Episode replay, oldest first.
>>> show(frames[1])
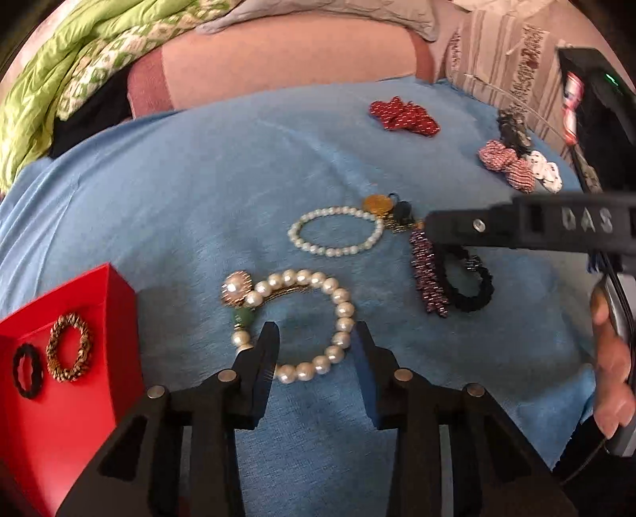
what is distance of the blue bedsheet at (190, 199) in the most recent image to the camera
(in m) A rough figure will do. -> 0.20 meters.
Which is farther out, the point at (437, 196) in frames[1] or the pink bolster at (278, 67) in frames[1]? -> The pink bolster at (278, 67) in frames[1].
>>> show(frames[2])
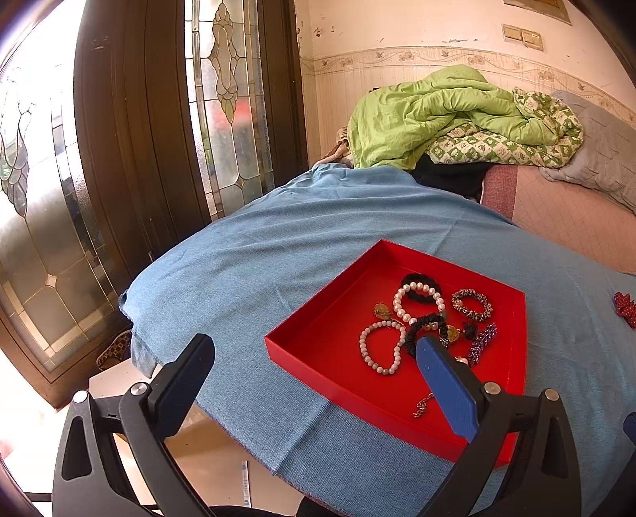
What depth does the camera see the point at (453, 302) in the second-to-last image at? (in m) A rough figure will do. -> 0.14 meters.
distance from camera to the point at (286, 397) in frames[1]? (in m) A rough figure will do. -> 0.11 meters.
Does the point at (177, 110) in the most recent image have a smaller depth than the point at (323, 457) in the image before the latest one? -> No.
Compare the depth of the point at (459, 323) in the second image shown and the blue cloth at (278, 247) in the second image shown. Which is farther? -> The blue cloth at (278, 247) in the second image shown.
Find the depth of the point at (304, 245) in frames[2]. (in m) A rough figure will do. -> 0.41 meters.
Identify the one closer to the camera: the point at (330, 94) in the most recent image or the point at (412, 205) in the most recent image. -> The point at (412, 205) in the most recent image.
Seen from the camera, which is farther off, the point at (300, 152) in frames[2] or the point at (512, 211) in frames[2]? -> The point at (300, 152) in frames[2].
